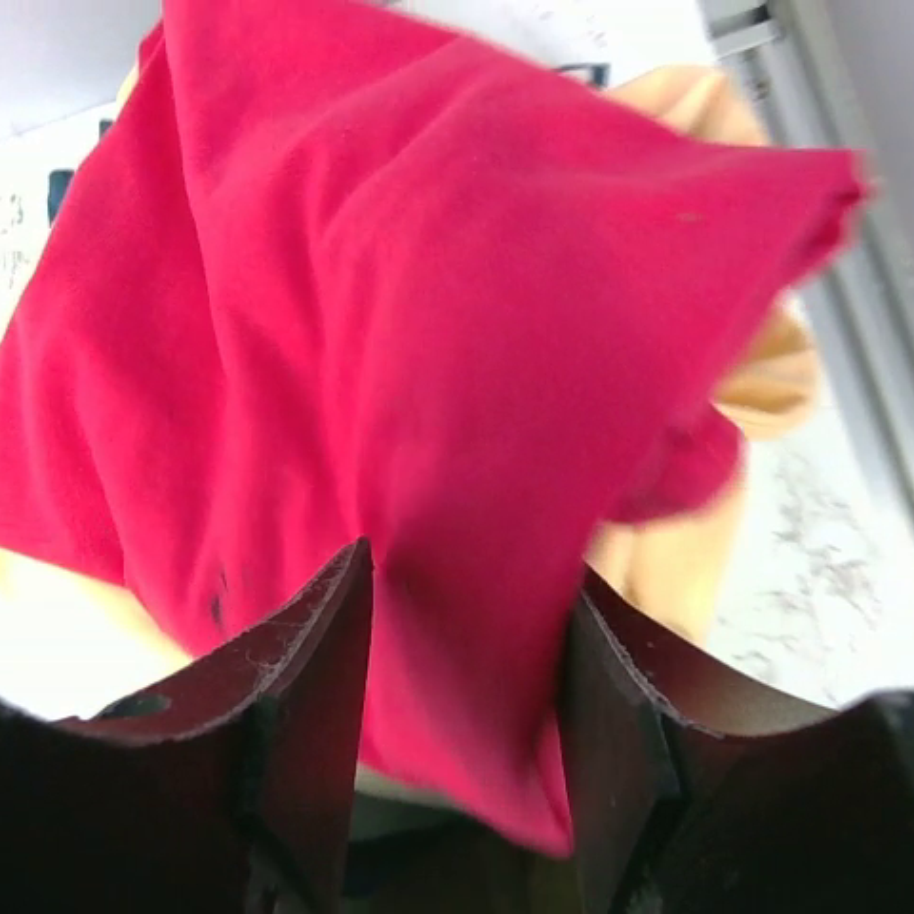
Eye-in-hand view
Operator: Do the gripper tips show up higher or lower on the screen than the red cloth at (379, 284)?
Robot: Lower.
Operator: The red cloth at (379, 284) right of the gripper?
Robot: No.
